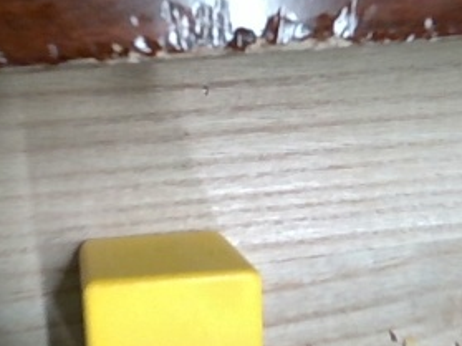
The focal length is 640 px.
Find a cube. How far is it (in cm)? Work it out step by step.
Location: (173, 338)
Edge pixels: (84, 344), (263, 331)
Span in the image = √((263 − 84)² + (344 − 331)²) = 179 px
Physical span ≈ 4.7 cm
Distance from the camera = focal length × physical span ÷ span in the image = 640 × 4.7 ÷ 179 = 16.8 cm
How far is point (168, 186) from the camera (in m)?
0.22
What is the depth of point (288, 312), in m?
0.24
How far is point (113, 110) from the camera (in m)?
0.21
